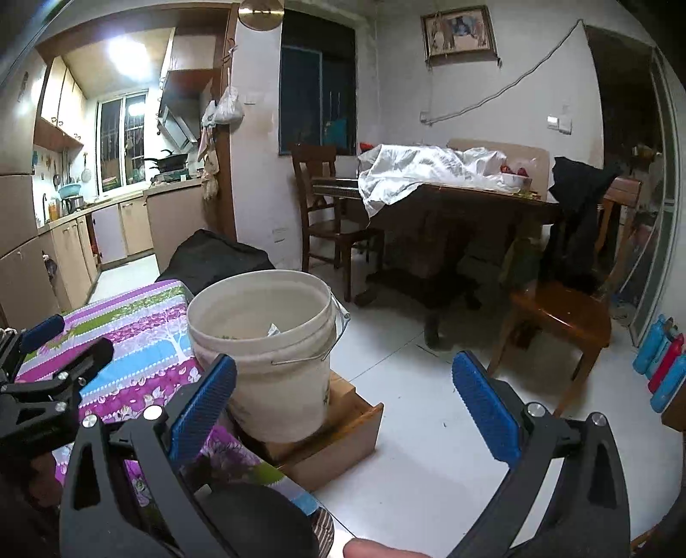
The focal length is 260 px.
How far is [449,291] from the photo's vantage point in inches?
50.80

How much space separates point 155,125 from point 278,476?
3.989m

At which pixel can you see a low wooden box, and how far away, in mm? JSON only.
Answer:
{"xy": [339, 442], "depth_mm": 519}

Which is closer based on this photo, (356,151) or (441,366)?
(441,366)

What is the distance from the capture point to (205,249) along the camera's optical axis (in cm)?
143.5

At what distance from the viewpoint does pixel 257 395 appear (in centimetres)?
34.1

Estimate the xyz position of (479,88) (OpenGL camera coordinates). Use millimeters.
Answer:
(921, 1340, -1258)

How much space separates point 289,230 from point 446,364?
1406 mm

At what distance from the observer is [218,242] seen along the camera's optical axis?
1.510m

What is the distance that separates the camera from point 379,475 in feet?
2.044

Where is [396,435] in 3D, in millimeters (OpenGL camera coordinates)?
(170, -508, -760)

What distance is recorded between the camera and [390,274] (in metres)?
1.483

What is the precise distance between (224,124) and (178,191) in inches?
22.29

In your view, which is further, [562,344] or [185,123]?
[185,123]

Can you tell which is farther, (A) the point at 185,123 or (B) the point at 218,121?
(A) the point at 185,123

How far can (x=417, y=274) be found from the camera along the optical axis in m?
1.364

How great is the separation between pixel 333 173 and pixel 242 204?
0.674 meters

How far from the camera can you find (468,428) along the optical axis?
73.7 centimetres
